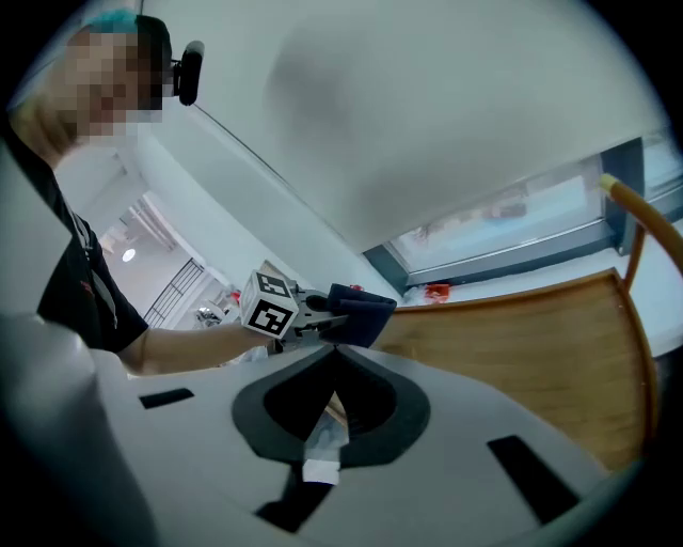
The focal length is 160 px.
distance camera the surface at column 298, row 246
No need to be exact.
about 21 inches
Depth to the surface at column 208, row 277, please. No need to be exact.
about 210 inches
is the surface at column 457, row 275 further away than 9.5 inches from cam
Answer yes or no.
yes
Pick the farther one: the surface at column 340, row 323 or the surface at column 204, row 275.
the surface at column 204, row 275
